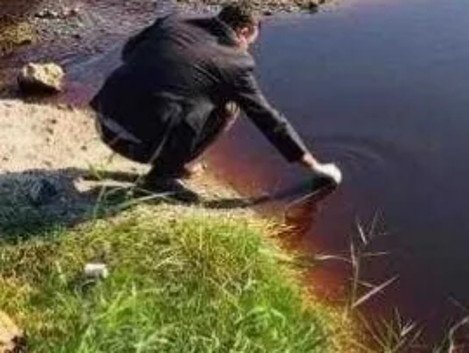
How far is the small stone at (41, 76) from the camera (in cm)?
818.0
